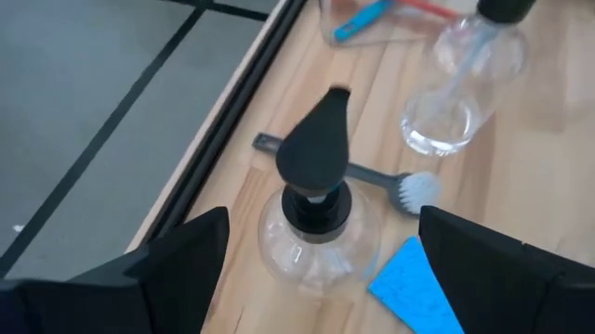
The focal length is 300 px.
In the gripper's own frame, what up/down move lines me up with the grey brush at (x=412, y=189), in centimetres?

In gripper coordinates, the vertical correction needed to align with the grey brush at (x=412, y=189) is 5.3 centimetres down.

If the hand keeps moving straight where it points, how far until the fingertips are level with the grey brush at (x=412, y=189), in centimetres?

Approx. 14.9 centimetres.

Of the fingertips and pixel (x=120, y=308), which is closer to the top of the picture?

The fingertips are closer to the top edge than pixel (x=120, y=308).

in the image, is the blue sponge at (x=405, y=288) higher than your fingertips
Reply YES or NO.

NO.

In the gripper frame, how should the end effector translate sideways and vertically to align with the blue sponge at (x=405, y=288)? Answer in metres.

Move the gripper 0.078 metres right and 0.123 metres down.

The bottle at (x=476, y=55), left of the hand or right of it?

The bottle at (x=476, y=55)? right.

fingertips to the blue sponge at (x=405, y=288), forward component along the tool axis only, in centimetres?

Roughly 10.5 centimetres.

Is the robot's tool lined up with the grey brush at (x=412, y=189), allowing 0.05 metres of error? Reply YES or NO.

NO

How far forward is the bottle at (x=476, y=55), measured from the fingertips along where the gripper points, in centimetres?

Around 13.2 centimetres to go.

